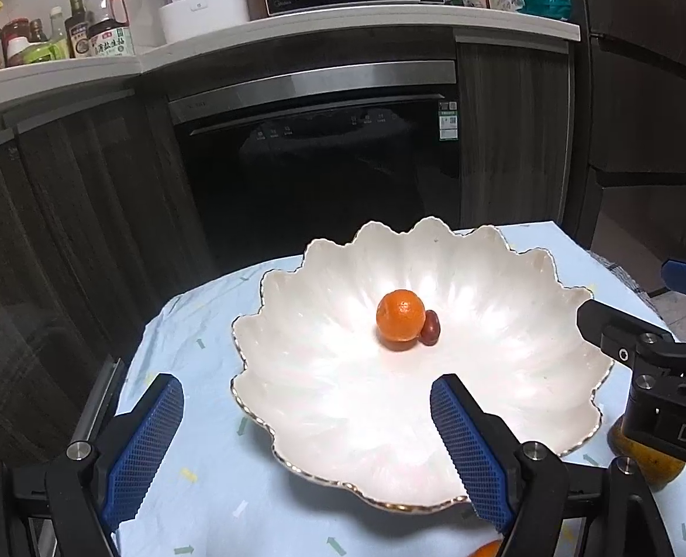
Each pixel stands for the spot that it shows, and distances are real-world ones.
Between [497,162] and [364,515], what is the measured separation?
78.0 centimetres

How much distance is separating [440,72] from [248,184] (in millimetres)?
467

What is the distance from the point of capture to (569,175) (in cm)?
78.8

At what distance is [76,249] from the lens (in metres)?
0.36

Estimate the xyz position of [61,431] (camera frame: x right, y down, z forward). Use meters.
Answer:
(-0.299, 0.167, 0.274)

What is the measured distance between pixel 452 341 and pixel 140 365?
299 millimetres

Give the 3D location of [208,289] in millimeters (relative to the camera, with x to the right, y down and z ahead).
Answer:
(-162, 13, 414)

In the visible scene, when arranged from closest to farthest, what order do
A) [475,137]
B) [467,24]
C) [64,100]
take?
[64,100] → [467,24] → [475,137]

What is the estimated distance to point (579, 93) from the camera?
0.65m

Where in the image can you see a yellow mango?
[650, 463]

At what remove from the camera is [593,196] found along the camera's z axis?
72.1cm

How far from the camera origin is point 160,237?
2.040 ft

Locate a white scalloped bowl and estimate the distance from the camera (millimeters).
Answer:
[311, 411], 257 millimeters

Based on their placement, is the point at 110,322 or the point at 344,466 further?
the point at 110,322

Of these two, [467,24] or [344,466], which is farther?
[467,24]

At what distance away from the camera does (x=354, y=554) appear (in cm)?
17.5

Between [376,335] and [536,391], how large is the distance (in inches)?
5.99

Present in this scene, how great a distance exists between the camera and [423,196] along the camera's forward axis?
2.576 ft

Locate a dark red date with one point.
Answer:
(431,327)

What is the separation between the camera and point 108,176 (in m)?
0.45
